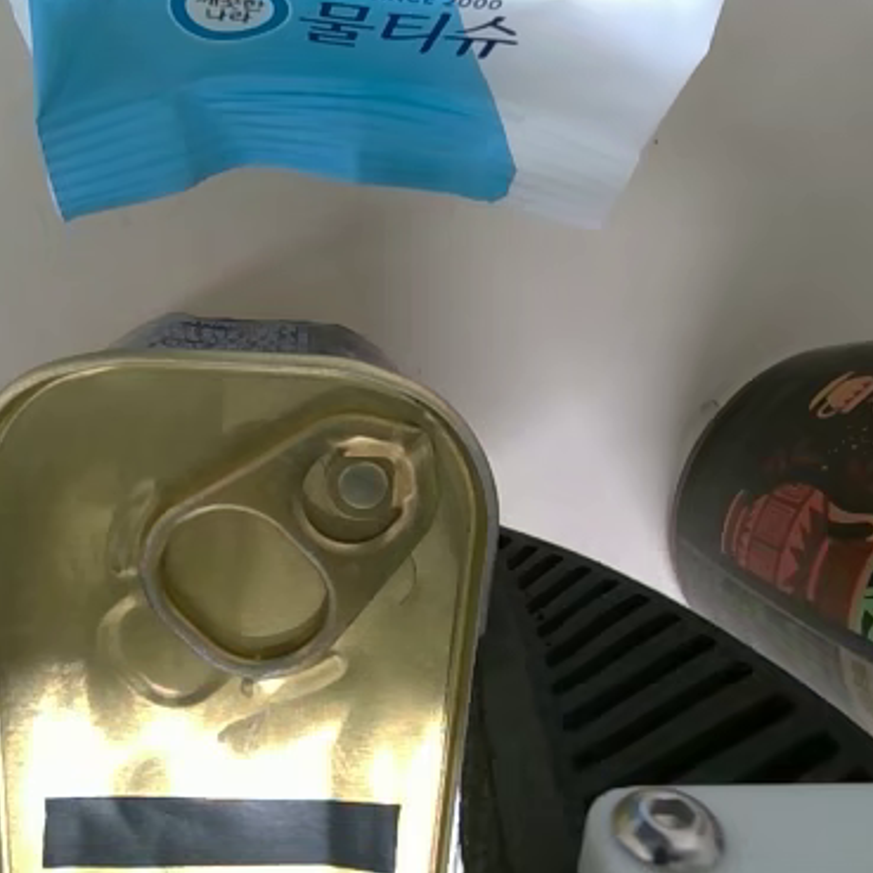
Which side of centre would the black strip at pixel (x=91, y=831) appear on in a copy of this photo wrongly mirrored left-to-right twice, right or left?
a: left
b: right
a: left
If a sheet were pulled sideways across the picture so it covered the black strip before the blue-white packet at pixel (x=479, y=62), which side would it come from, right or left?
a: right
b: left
b: left
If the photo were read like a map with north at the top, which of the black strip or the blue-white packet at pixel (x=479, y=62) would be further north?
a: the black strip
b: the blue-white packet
b: the blue-white packet
